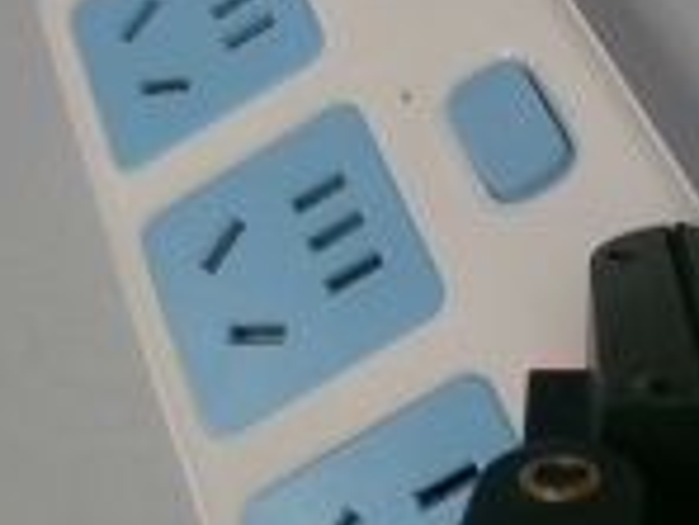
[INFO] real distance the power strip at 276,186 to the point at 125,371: 5.4 cm
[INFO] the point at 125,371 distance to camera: 17.6 cm
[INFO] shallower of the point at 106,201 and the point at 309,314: the point at 309,314
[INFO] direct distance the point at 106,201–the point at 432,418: 5.9 cm
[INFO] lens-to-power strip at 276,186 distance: 13.8 cm
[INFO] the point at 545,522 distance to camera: 6.6 cm
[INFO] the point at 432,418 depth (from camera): 11.8 cm
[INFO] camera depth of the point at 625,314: 8.2 cm
